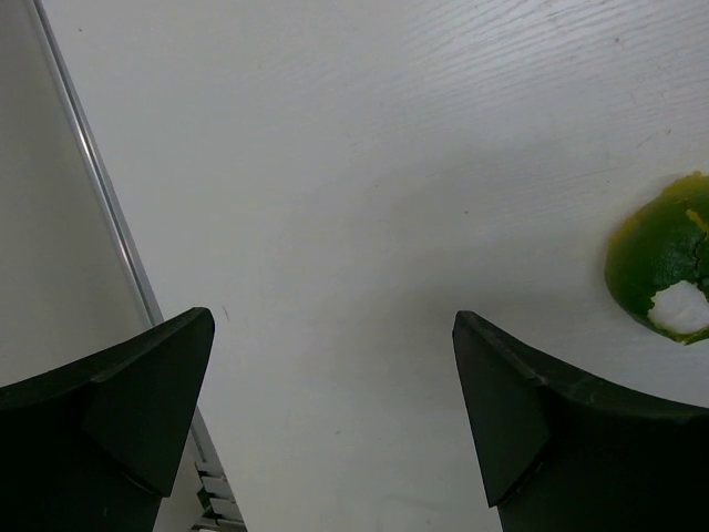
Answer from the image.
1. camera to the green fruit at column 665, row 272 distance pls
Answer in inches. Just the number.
7.7
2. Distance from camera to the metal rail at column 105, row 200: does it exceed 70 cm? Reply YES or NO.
NO
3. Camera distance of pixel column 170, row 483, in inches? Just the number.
4.7
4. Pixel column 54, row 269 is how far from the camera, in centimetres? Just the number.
42.3
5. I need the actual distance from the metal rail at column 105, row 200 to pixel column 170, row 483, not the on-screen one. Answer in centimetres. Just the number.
38.2
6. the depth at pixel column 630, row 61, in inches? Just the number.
8.6
